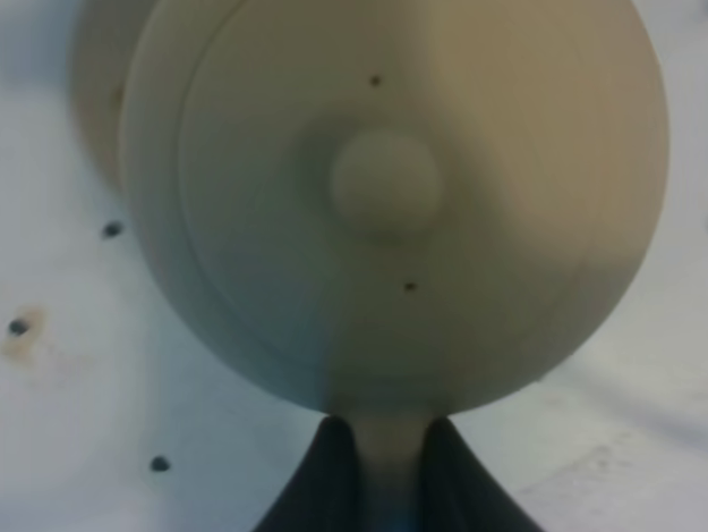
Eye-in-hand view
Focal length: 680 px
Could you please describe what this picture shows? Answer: A blurry close-up shows a round, beige lid-like object with a raised center above the dark tips of a gripper, against a whitish surface with small dark holes or spots.
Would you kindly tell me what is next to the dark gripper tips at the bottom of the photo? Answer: A round, beige lid-like object
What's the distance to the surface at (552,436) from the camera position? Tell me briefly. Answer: Estimated at 27 centimeters.
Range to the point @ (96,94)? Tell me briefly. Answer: About 25 centimeters from the camera.
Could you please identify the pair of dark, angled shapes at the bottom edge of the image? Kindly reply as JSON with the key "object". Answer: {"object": "gripper fingers"}
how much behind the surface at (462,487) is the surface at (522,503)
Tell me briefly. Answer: 19 centimeters, approximately.
